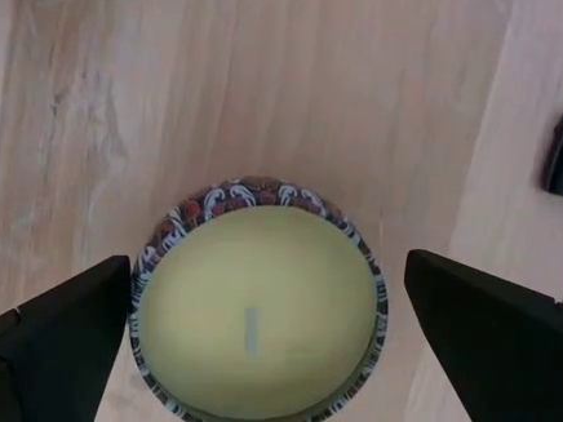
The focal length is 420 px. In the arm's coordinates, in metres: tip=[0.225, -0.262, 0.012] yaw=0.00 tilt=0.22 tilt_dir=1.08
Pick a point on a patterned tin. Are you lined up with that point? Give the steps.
Patterned tin: pixel (256, 306)
Spot straight below the gripper: (265, 266)
Offset right in the image ≈ -0.004 m
Offset up in the image ≈ -0.007 m
Image right, in the arm's axes = (cos(yaw), sin(yaw)) = (cos(0.00), sin(0.00)) = (1.000, 0.000)
Image up, in the arm's axes = (-sin(yaw), cos(yaw)) = (0.000, 1.000)
Move = offset right · image right + offset up · image up = -0.004 · (1.000, 0.000) + (-0.007) · (0.000, 1.000) = (-0.004, -0.007) m
Goal = tip + move = (0.225, -0.262) + (-0.004, -0.007) = (0.221, -0.269) m
Length of the move = √((-0.004)² + (-0.007)²) = 0.008 m
Lined up (within 0.02 m)? 0.008 < 0.02, so yes
